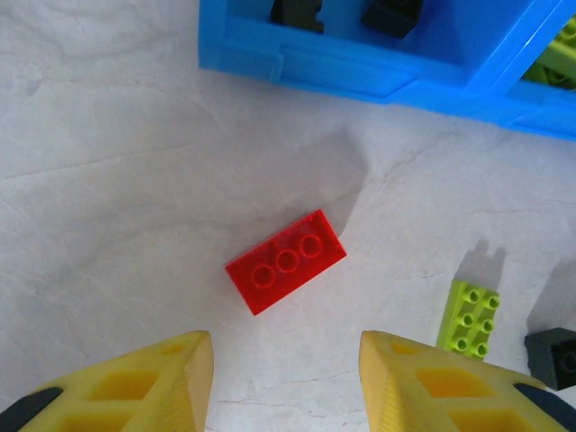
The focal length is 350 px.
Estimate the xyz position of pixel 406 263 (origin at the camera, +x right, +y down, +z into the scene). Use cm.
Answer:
(8.4, 3.1, 23.9)

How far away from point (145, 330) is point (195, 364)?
5.61 inches

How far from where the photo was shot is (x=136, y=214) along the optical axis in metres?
0.20

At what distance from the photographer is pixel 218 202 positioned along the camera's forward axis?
21.4 centimetres

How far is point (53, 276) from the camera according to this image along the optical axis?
0.19 m

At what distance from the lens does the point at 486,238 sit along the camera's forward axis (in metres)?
0.25

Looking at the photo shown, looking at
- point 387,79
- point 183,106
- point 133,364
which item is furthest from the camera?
point 183,106

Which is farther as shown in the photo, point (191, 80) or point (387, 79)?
point (191, 80)

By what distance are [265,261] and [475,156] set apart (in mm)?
174

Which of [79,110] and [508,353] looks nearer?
[79,110]

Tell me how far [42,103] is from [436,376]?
0.23 m

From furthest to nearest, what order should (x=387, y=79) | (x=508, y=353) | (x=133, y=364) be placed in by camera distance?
(x=508, y=353), (x=387, y=79), (x=133, y=364)

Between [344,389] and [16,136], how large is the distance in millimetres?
245

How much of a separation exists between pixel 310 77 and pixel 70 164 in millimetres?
142

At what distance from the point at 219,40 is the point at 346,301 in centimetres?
16.8

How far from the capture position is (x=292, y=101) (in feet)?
0.74

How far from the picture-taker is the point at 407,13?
219 mm

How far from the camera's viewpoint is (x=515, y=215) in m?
0.26

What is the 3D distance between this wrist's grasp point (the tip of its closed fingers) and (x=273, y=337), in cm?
13.1

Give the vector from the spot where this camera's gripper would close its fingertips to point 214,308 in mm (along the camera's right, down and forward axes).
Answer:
(-42, 19, 118)

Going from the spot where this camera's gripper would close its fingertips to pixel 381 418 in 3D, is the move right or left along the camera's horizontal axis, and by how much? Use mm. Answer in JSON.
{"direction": "right", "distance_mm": 21}

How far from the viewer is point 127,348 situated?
0.20 metres

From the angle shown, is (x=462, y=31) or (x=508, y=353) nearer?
(x=462, y=31)

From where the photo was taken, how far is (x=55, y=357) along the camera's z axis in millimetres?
192

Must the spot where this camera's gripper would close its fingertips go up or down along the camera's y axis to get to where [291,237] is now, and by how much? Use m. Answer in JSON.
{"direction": "up", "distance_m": 0.024}

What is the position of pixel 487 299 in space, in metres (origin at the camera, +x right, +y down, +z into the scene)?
(0.137, 0.055, 0.235)

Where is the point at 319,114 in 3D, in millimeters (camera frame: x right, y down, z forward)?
(24, -67, 231)
